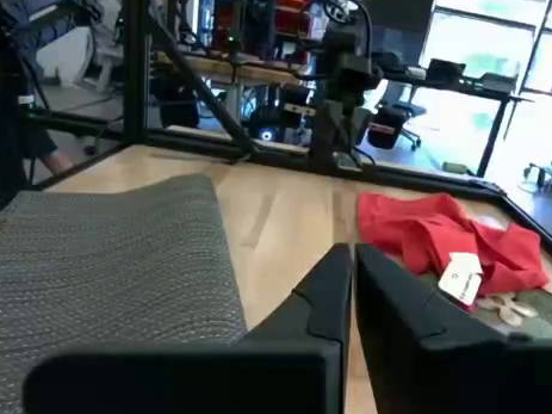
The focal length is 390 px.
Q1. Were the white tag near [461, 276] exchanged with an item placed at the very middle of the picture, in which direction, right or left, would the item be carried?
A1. right

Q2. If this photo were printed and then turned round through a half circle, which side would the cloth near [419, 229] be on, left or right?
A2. left

